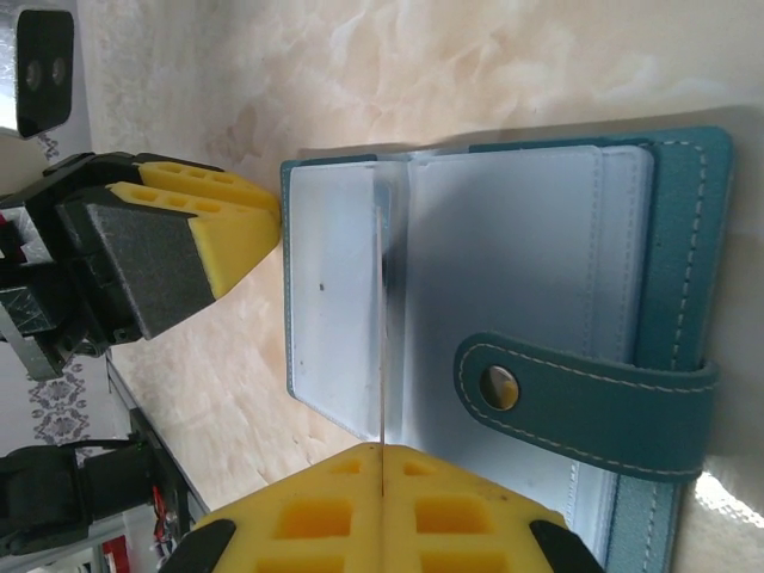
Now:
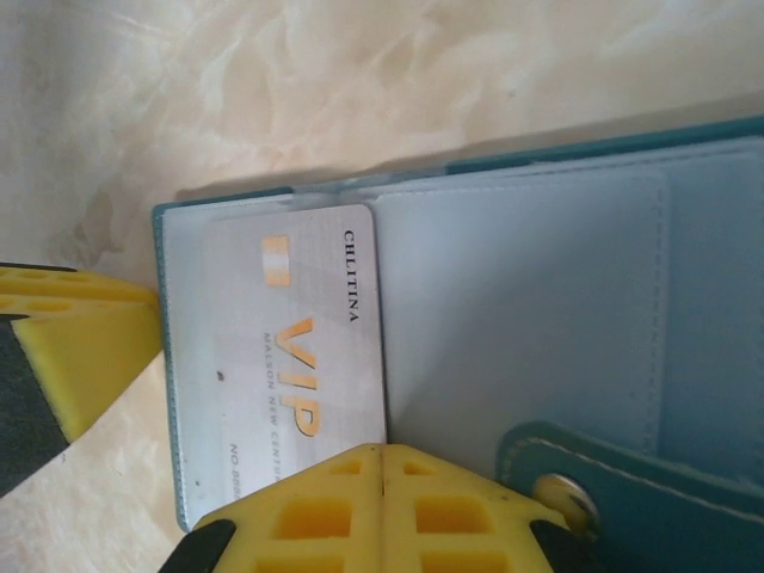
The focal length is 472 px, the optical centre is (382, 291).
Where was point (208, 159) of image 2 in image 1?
[330, 102]
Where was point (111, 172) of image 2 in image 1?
[259, 92]
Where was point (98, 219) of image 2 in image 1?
[245, 126]
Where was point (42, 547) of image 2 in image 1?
[183, 358]
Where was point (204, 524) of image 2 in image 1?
on the gripper
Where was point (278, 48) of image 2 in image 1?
[390, 28]
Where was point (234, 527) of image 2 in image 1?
on the gripper
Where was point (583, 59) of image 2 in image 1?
[582, 99]
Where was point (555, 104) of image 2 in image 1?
[559, 127]
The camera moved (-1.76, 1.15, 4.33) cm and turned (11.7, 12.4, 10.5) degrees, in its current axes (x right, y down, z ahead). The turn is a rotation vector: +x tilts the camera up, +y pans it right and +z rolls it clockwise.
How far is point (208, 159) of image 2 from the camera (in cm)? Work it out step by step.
Match in image 1: (330, 102)
Lens distortion: small
With the camera's turn undone = (330, 102) rotated by (-11.7, -12.4, -10.5) degrees = (203, 221)
Disparity in y = 221 - 159 = 62 px
Pixels from centre = 221 - 291 = -70 px
Depth = (focal length · move down - pixels from centre · move ahead) / disparity = (472 · 1.15 - (-70) · 4.33) / 62 = (542.8 - (-303.1)) / 62 = 845.9 / 62 = 13.6 cm
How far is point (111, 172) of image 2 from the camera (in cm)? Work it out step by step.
Match in image 1: (259, 92)
Lens distortion: small
With the camera's turn undone = (259, 92) rotated by (-11.7, -12.4, -10.5) degrees = (125, 221)
Disparity in y = 221 - 172 = 49 px
Pixels from centre = 221 - 291 = -70 px
Depth = (focal length · move down - pixels from centre · move ahead) / disparity = (472 · 1.15 - (-70) · 4.33) / 49 = (542.8 - (-303.1)) / 49 = 845.9 / 49 = 17.3 cm
